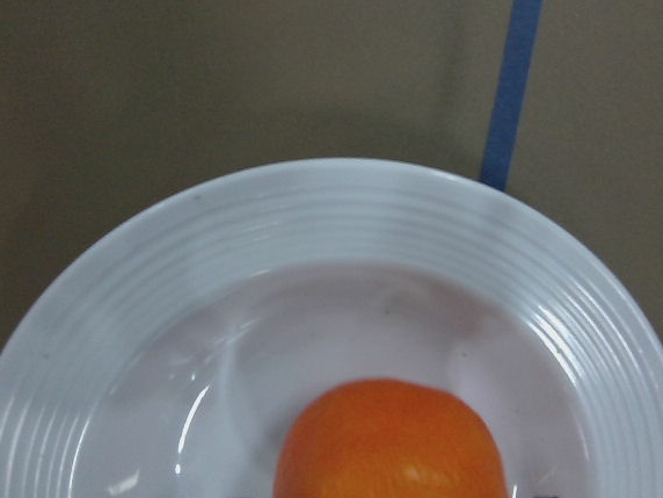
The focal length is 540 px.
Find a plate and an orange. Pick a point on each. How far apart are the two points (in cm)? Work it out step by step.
Plate: at (332, 223), depth ≈ 15.2 cm
Orange: at (390, 444), depth ≈ 14.6 cm
Difference across the image ≈ 6.2 cm
Depth difference = 15.2 − 14.6 = 0.6 cm
Distance = √(difference across the image² + depth difference²) = √(6.2² + 0.6²) = 6.2 cm
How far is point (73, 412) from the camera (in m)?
0.154
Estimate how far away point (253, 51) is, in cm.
17.8
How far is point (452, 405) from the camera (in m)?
0.168
